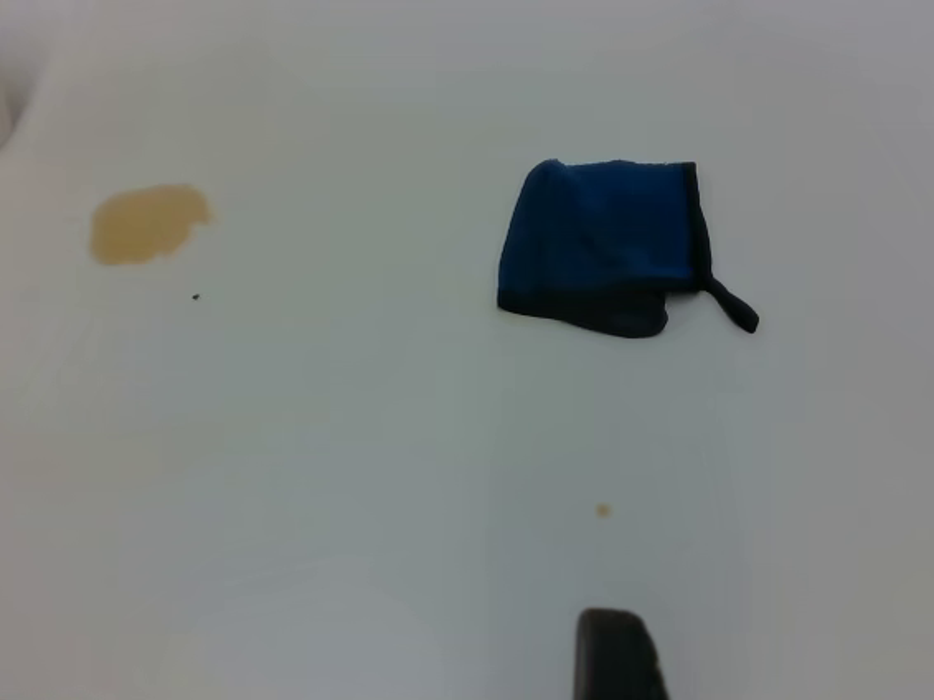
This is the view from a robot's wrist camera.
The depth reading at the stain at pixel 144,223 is 62 cm.
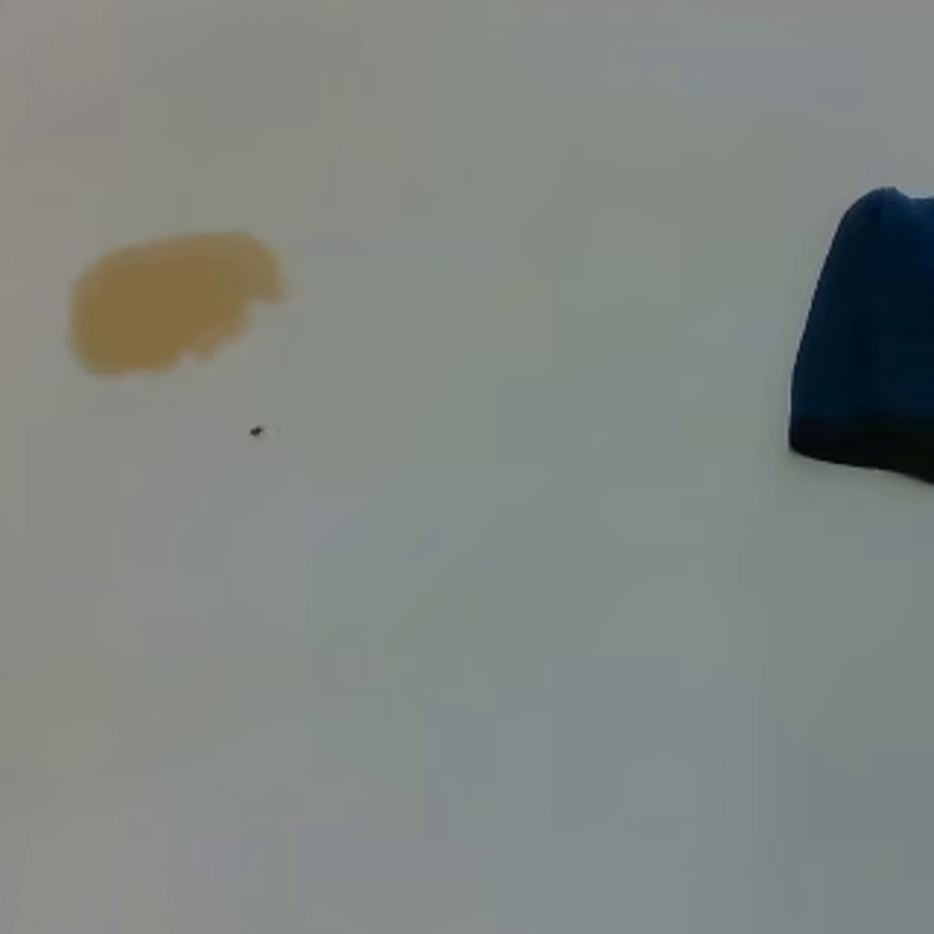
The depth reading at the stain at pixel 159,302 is 62 cm.
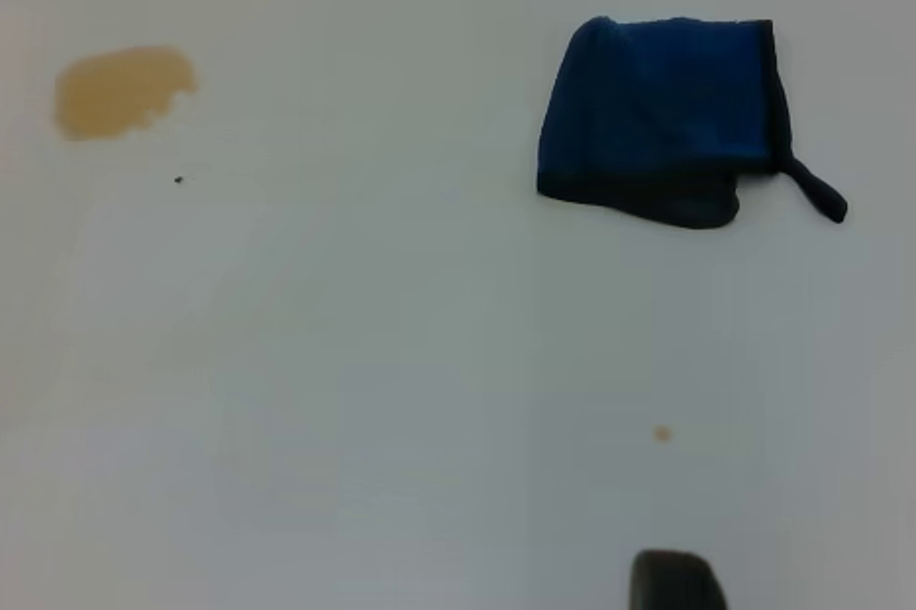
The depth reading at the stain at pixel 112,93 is 62 cm.
